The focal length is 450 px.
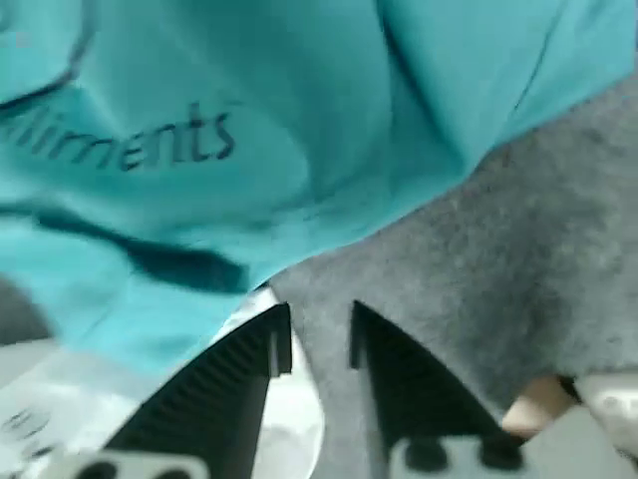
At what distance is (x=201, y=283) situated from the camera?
17.6 cm

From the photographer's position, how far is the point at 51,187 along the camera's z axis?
17.3 cm

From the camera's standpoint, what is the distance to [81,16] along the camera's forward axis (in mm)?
163

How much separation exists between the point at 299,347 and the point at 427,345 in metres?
0.058

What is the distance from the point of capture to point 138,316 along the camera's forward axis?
0.573ft

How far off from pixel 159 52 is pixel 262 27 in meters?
0.040

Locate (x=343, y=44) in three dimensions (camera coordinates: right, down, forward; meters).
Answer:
(0.009, -0.067, 0.155)

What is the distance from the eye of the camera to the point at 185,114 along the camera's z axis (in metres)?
0.171

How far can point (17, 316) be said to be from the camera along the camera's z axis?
208mm

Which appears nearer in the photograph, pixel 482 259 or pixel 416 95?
pixel 416 95

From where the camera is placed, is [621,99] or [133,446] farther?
[621,99]

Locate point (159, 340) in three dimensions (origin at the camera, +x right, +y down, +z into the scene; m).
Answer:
(-0.062, 0.039, 0.178)

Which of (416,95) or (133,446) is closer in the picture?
(133,446)

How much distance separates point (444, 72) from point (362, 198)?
52 mm

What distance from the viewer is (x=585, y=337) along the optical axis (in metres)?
0.195

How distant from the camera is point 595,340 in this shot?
195 millimetres

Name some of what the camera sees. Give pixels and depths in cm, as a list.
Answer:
- printed teal shirt [298,111]: 16.4 cm

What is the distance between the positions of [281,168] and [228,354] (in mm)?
81
